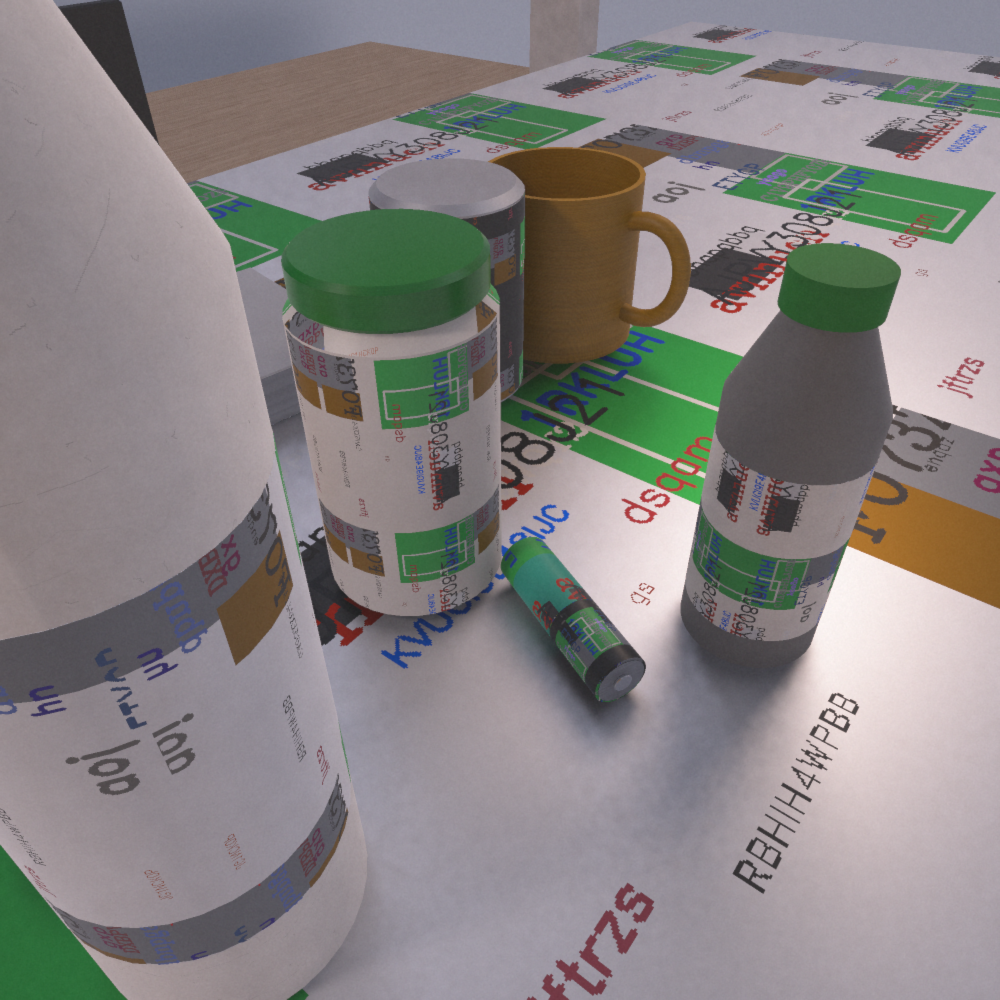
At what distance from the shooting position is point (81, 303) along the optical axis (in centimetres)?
9.8

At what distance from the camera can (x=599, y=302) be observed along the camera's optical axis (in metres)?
0.45

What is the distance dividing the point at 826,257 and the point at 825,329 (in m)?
0.02

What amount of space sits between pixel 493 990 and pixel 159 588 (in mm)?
157

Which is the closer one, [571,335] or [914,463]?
[914,463]

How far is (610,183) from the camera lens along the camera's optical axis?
0.47 meters

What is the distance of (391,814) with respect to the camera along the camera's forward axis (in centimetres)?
25.3

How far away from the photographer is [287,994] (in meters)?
0.21

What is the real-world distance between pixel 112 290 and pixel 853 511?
22.4cm

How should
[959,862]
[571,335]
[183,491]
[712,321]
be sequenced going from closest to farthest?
[183,491] < [959,862] < [571,335] < [712,321]

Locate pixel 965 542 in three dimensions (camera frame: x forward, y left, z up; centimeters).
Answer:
(34.7, -20.0, -1.8)

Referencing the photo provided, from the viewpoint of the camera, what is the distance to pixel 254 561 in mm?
138

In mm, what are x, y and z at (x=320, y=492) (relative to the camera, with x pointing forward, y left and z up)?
(291, 65, 3)

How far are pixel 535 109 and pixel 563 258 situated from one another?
55.4 centimetres

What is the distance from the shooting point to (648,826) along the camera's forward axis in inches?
9.80

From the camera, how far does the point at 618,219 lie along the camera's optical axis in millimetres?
422

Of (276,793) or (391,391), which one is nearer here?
(276,793)

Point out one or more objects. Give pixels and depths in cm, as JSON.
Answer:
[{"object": "jar", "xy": [400, 402], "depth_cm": 24.7}, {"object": "bottle", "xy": [792, 459], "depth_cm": 23.7}]
